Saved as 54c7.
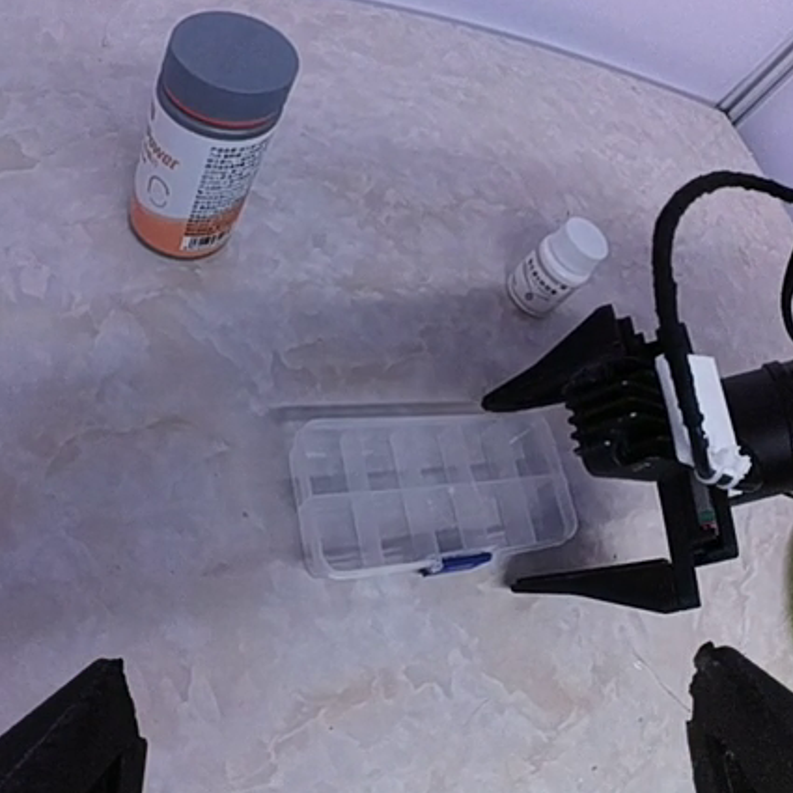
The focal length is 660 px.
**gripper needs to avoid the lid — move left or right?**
right

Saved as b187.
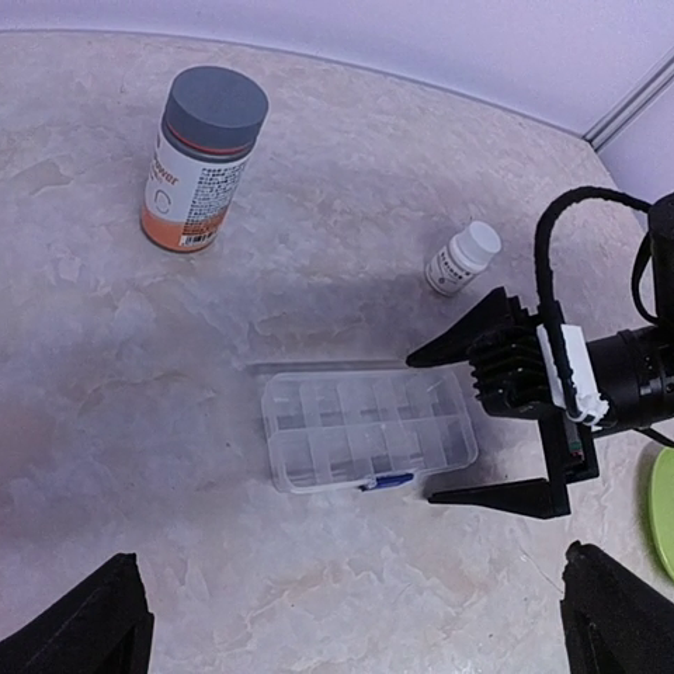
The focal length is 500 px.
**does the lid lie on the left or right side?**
left

